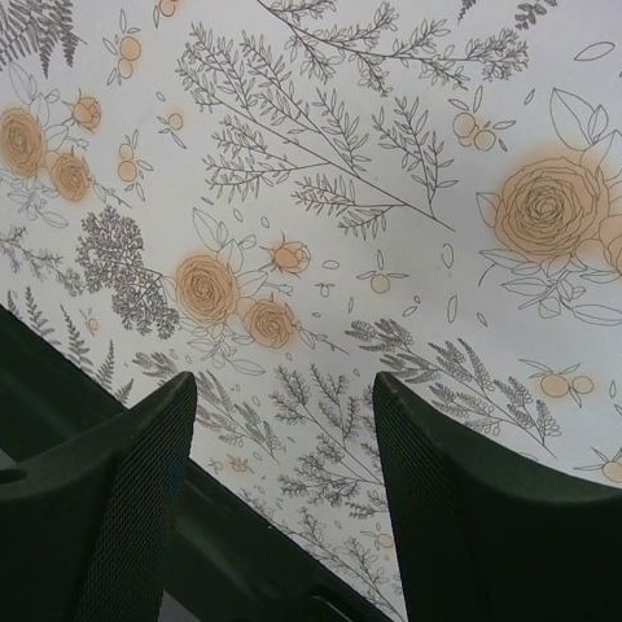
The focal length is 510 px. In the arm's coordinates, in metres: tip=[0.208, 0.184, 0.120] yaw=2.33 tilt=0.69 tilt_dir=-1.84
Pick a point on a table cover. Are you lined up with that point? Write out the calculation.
Table cover: pixel (285, 200)
Going straight down, the gripper lands at: (375, 297)
Error right in the image ≈ -0.046 m
Error up in the image ≈ 0.045 m
Image right, in the arm's axes = (cos(yaw), sin(yaw)) = (cos(2.33), sin(2.33)) = (-0.688, 0.725)
Image up, in the arm's axes = (-sin(yaw), cos(yaw)) = (-0.725, -0.688)
Move = error right · image right + error up · image up = -0.046 · (-0.688, 0.725) + 0.045 · (-0.725, -0.688) = (-0.001, -0.064) m
Target = tip + move = (0.208, 0.184) + (-0.001, -0.064) = (0.207, 0.120) m
Distance to move = √((-0.001)² + (-0.064)²) = 0.064 m
Lined up (within 0.02 m)? 0.064 ≥ 0.02, so no
